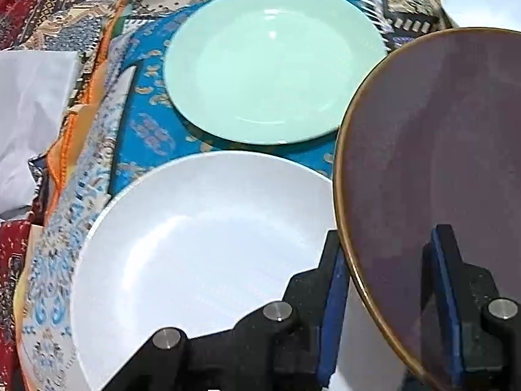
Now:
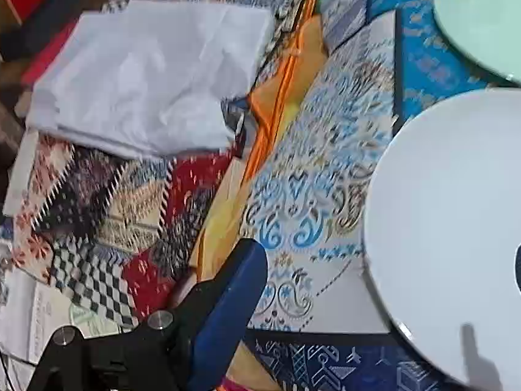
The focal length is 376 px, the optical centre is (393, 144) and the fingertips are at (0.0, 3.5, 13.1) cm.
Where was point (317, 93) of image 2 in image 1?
[81, 157]
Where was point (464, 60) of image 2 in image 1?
[182, 118]
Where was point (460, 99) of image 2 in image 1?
[156, 174]
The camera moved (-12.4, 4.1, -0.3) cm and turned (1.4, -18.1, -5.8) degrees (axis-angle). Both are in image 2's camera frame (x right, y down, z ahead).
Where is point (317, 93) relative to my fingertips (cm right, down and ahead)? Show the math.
Match in image 1: (81, 157)
Lens distortion: too large to triangulate
Estimated depth ≈ 33.5 cm
Right of the camera ≈ -6.9 cm
Down from the camera ≈ -4.7 cm
From the fingertips = (right, down, depth) − fingertips = (-6.9, -4.7, 33.5) − (0.0, 3.5, 13.1) = (-6.9, -8.2, 20.4) cm
Is that point where the fingertips would close? no
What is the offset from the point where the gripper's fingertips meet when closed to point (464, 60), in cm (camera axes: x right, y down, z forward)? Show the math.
Match in image 1: (182, 118)
Lens distortion: too large to triangulate
Estimated depth ≈ 28.9 cm
Right of the camera ≈ 5.6 cm
Down from the camera ≈ -6.7 cm
From the fingertips = (right, down, depth) − fingertips = (5.6, -6.7, 28.9) − (0.0, 3.5, 13.1) = (5.6, -10.2, 15.8) cm
Is that point where the fingertips would close? no
